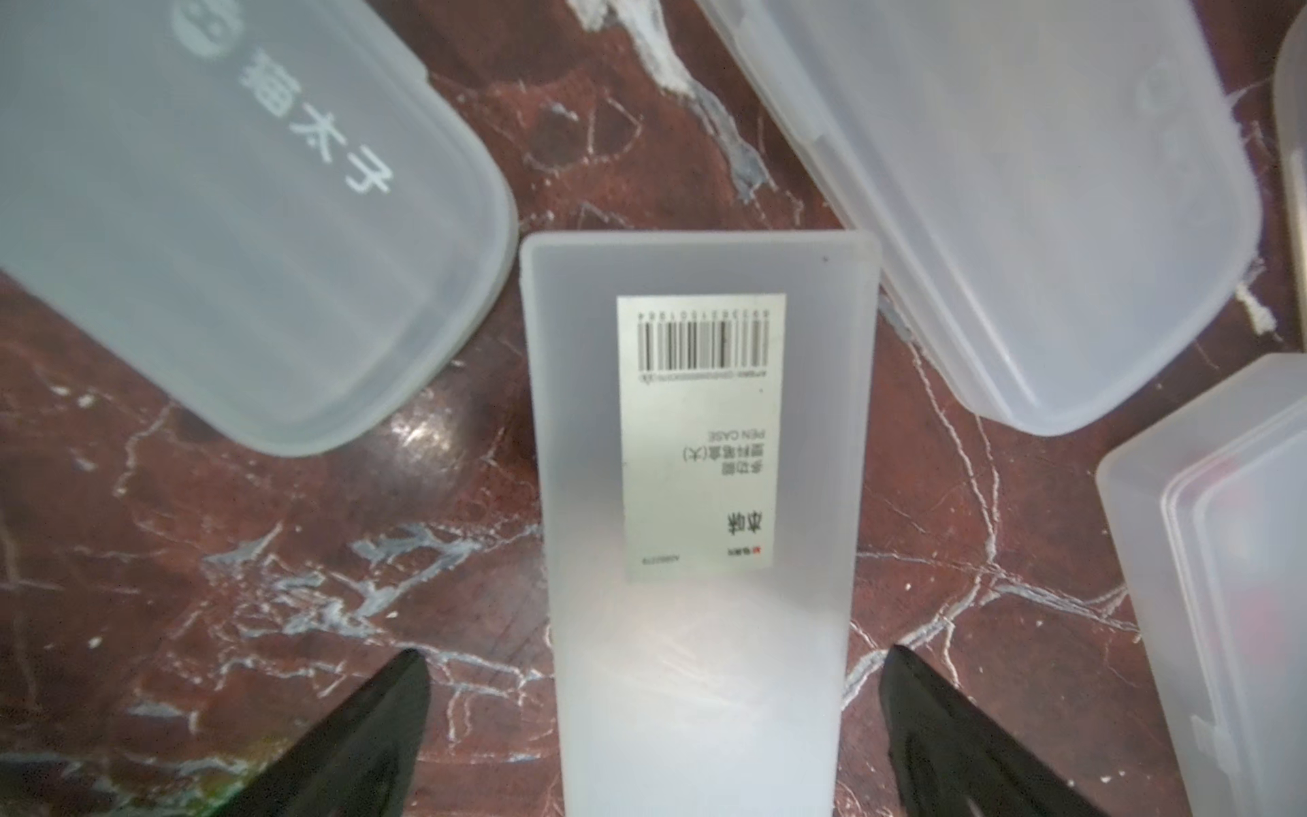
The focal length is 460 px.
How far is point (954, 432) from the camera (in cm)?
12.9
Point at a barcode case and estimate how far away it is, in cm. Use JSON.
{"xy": [696, 707], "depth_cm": 11.1}
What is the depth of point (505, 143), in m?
0.100
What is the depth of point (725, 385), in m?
0.092
